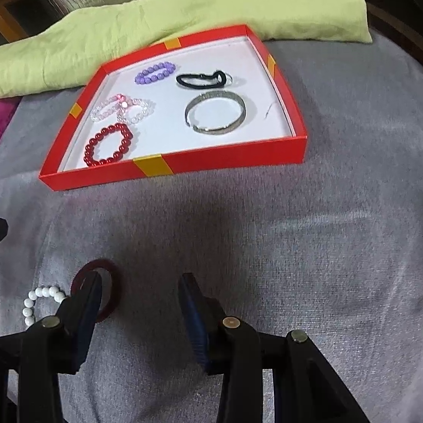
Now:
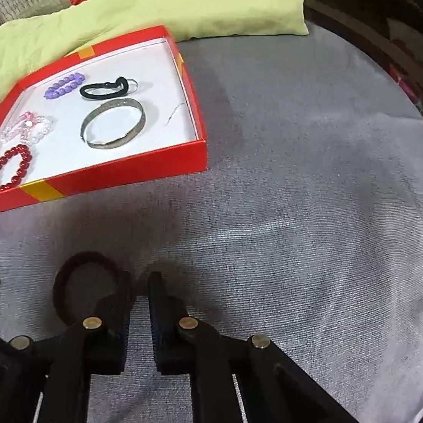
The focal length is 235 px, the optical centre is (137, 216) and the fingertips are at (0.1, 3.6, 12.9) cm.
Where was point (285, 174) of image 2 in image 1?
[363, 174]
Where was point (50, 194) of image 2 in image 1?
[159, 170]
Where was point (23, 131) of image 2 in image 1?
[119, 111]
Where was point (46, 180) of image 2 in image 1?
[162, 156]
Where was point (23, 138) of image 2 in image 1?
[120, 118]
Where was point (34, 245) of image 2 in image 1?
[142, 215]
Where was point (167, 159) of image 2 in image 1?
[271, 149]
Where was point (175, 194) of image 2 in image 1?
[278, 181]
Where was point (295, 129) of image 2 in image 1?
[369, 134]
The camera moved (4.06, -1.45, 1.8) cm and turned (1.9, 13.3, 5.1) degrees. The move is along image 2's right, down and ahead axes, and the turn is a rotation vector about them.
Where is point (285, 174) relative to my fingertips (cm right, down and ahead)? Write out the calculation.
In image 1: (363, 174)
Lens distortion: too large to triangulate
Depth by eye ≈ 13.9 cm
Right of the camera ≈ 10.4 cm
Down from the camera ≈ -2.9 cm
From the fingertips = (right, down, depth) - fingertips = (10.4, -2.9, 13.9) - (0.1, 3.6, 12.9) = (10.3, -6.5, 1.0) cm
Between the fingers? no
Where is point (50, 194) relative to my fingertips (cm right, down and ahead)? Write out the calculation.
In image 1: (159, 170)
Lens distortion: too large to triangulate
Depth by eye ≈ 17.8 cm
Right of the camera ≈ -7.0 cm
Down from the camera ≈ -1.8 cm
From the fingertips = (right, down, depth) - fingertips = (-7.0, -1.8, 17.8) - (0.1, 3.6, 12.9) = (-7.1, -5.4, 4.9) cm
Between the fingers? no
